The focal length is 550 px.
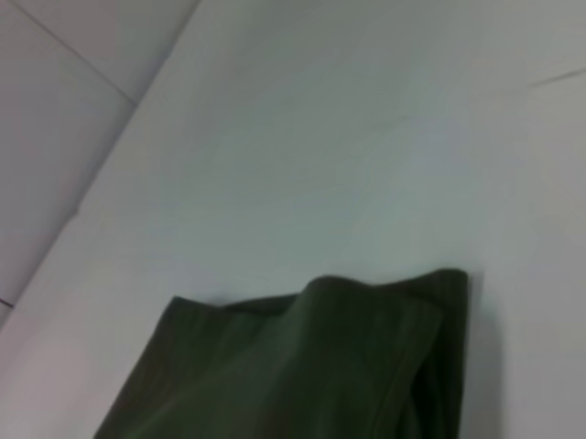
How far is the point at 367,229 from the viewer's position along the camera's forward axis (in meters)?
0.38

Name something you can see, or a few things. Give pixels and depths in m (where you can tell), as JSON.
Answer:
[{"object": "pale counter", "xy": [320, 138], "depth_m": 0.491}, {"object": "shirt", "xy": [303, 365]}]

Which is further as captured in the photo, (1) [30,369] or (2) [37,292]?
(2) [37,292]

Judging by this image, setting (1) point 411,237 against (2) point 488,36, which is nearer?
(1) point 411,237

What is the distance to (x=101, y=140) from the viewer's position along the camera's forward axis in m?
0.92

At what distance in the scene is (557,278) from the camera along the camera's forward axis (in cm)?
26.6

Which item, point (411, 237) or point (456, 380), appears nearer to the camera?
point (456, 380)

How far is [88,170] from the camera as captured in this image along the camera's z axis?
90.1cm

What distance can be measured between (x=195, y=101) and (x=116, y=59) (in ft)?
0.86

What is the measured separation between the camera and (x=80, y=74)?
902 mm

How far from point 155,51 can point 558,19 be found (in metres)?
0.78

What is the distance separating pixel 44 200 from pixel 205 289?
0.50 meters

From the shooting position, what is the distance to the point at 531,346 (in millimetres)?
254

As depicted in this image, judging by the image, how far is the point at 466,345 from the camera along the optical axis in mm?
277

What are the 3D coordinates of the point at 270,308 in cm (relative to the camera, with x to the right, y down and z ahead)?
(-1.9, 6.2, 39.3)

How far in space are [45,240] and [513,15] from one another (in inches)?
28.14

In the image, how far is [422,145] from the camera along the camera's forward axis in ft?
1.29

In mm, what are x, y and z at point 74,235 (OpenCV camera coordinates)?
(-315, 19, 787)
